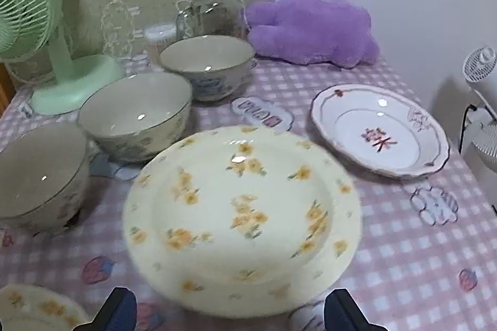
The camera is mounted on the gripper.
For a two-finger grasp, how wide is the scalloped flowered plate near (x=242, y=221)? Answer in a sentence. To fit around the scalloped flowered plate near (x=242, y=221), the fingers should spread 20.1 cm.
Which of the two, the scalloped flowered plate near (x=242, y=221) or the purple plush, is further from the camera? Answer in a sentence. Between the scalloped flowered plate near (x=242, y=221) and the purple plush, the greater distance from the camera belongs to the purple plush.
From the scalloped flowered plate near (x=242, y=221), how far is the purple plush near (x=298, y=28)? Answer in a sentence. The scalloped flowered plate near (x=242, y=221) and the purple plush near (x=298, y=28) sit about 35.6 cm from each other.
